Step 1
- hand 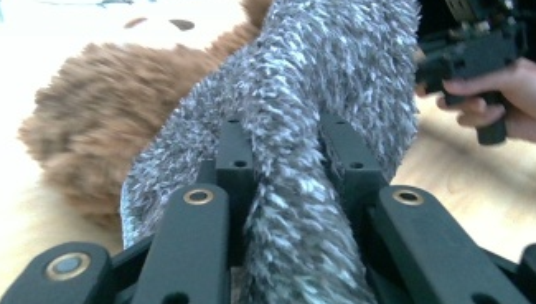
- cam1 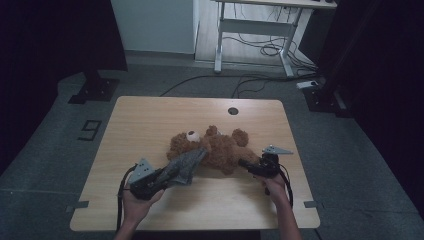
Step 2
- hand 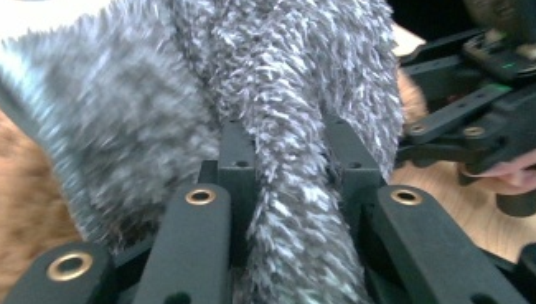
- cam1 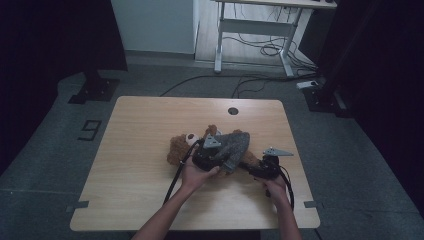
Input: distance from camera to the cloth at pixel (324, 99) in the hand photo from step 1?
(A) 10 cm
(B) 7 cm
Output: (A) 10 cm
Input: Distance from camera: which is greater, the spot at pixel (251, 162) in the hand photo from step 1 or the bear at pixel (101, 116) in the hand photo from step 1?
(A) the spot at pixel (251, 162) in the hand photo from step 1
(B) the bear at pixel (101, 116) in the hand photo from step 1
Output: (B) the bear at pixel (101, 116) in the hand photo from step 1
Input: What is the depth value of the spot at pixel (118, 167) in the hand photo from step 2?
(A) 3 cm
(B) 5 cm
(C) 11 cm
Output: (C) 11 cm
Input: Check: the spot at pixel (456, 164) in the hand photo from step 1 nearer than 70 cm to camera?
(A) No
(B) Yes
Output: (B) Yes
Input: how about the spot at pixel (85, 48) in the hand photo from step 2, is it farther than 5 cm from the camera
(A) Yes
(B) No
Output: (A) Yes
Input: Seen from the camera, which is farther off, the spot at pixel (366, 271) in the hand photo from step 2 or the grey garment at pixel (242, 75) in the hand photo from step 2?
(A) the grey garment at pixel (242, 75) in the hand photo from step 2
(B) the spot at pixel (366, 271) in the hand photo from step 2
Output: (A) the grey garment at pixel (242, 75) in the hand photo from step 2
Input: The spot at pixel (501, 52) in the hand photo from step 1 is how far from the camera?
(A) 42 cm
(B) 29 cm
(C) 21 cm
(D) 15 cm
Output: (B) 29 cm
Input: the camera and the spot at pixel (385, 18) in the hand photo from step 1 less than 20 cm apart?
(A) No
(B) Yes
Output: (B) Yes
